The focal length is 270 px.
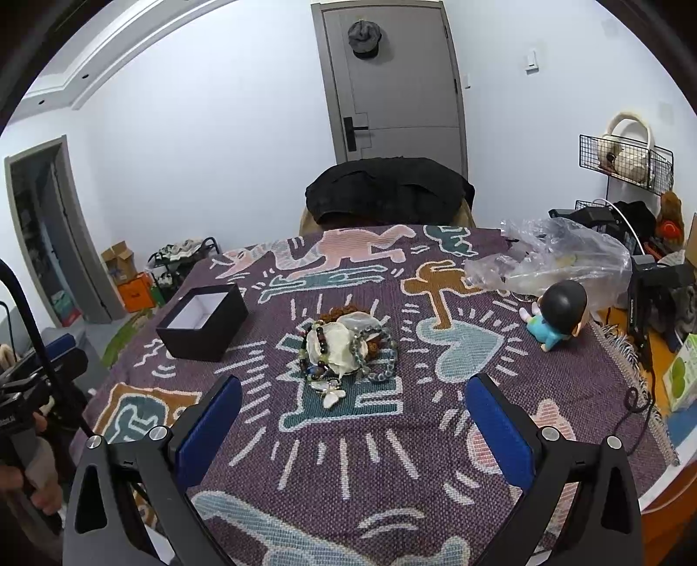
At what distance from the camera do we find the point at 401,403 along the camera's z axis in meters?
0.251

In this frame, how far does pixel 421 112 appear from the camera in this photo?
1.383 m

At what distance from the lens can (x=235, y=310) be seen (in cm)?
38.5

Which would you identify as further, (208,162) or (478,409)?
(208,162)

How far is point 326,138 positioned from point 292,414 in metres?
1.700

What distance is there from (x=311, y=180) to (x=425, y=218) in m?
1.232

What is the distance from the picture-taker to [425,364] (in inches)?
11.42

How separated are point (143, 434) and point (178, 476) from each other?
0.302 m

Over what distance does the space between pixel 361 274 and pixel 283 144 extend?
4.911ft

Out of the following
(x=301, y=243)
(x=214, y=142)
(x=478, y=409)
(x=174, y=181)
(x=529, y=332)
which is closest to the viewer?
(x=478, y=409)

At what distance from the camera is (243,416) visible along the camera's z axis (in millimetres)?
256

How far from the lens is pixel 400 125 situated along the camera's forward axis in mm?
1441

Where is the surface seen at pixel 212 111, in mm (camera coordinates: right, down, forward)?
(-967, -1303, 1325)

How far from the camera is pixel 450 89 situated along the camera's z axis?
1.268m

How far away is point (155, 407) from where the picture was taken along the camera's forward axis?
0.865 ft

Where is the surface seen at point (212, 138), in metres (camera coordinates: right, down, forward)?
(-0.982, -1.128, 1.442)

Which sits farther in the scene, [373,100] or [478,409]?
[373,100]

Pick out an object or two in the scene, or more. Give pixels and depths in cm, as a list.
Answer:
- beads (357,353): 28.6 cm
